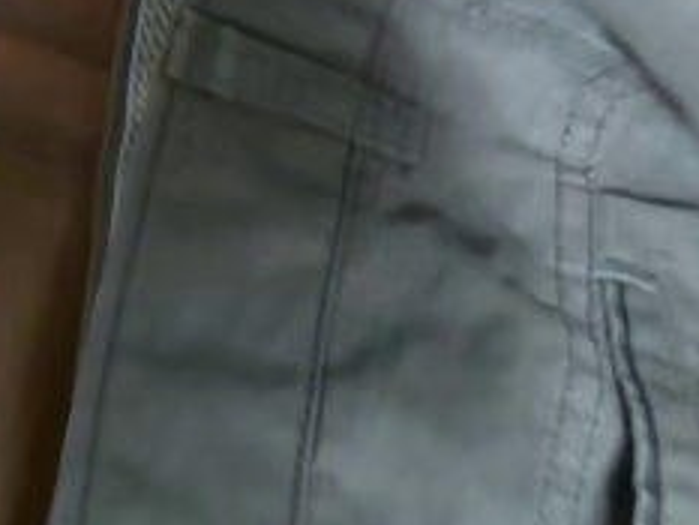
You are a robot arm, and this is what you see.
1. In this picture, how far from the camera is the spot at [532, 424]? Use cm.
approximately 20.8cm
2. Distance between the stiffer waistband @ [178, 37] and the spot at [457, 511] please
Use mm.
approximately 106mm
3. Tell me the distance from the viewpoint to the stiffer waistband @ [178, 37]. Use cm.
approximately 18.8cm
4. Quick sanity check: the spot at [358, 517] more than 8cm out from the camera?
yes
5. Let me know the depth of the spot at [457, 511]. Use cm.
approximately 19.9cm
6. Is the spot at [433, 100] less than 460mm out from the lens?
yes
